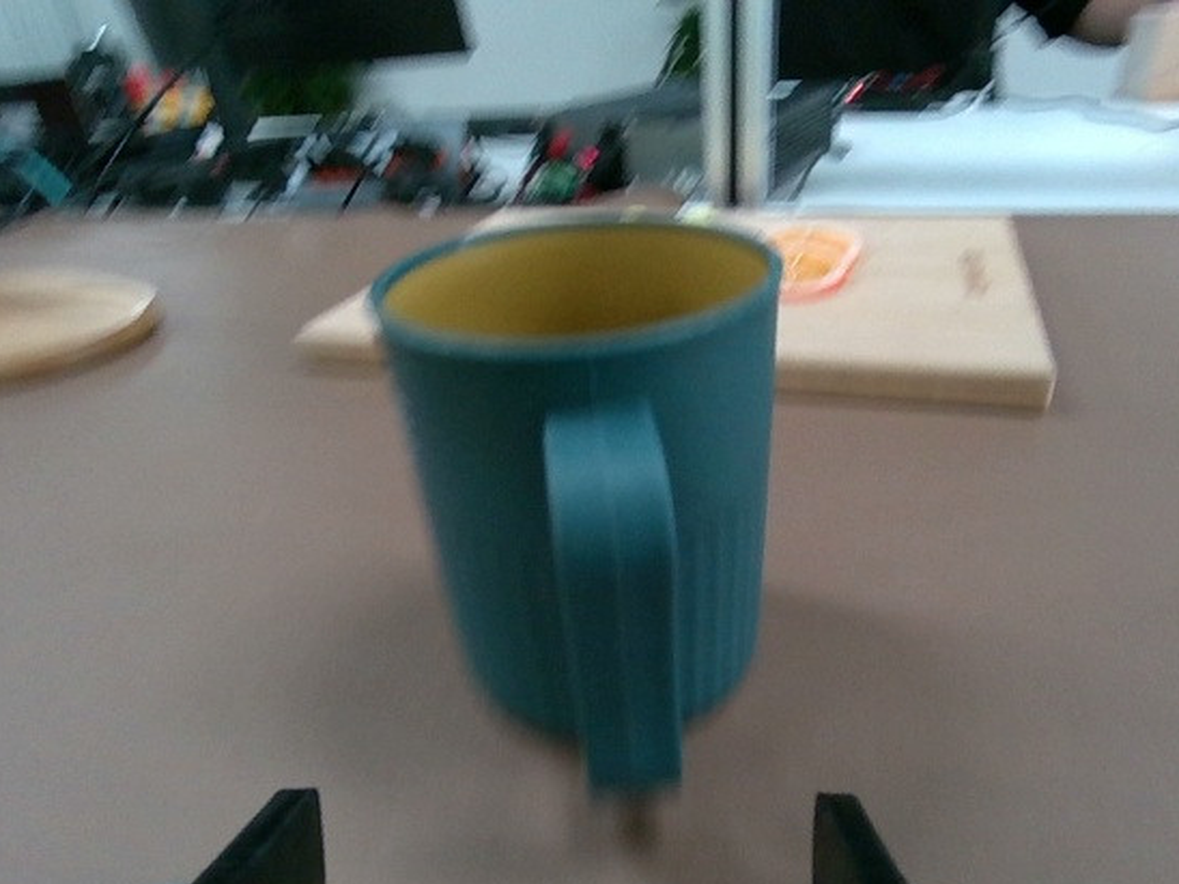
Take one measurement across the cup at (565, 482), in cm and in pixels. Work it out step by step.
True size ~ 12.2 cm
Opposite edges: (550, 740), (581, 214)
Size in the image = sqrt((581 - 550)**2 + (740 - 214)**2) = 527 px
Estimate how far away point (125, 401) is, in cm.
38.1
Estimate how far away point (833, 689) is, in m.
0.20
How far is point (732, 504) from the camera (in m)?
0.16
